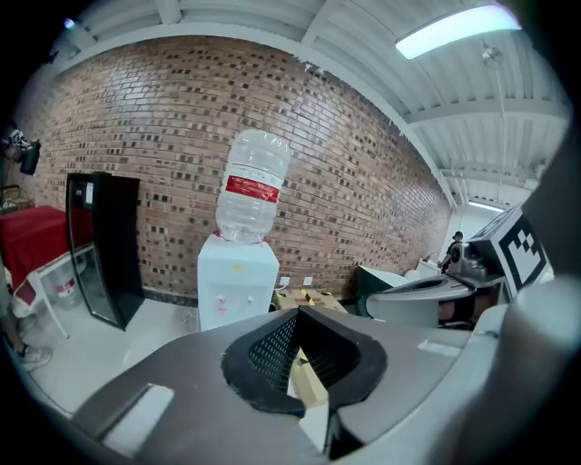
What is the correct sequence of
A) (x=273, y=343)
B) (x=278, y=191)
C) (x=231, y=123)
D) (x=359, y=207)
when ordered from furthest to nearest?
(x=359, y=207), (x=231, y=123), (x=278, y=191), (x=273, y=343)

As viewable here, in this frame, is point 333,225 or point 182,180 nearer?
point 182,180

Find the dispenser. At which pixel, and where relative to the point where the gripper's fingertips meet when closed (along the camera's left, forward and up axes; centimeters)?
[238, 291], offset (21.1, 35.9, -16.5)

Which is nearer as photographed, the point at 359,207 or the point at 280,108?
the point at 280,108

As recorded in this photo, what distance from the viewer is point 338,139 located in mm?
997

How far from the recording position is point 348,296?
5.205 feet

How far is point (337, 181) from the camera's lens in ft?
3.62

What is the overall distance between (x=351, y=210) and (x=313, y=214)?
41.2 cm

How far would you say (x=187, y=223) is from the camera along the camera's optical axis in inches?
32.44

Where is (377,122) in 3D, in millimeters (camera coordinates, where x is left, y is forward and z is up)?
(-887, 1064, 1175)

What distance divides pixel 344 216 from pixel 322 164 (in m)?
0.51

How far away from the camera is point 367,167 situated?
3.833 ft

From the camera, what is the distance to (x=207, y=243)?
48.1cm

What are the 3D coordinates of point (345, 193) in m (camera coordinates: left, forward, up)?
(-0.475, 1.164, 0.359)

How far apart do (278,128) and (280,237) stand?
0.82 m

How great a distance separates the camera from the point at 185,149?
0.69 metres

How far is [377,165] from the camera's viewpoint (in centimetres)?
120.3

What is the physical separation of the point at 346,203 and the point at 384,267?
1.22m
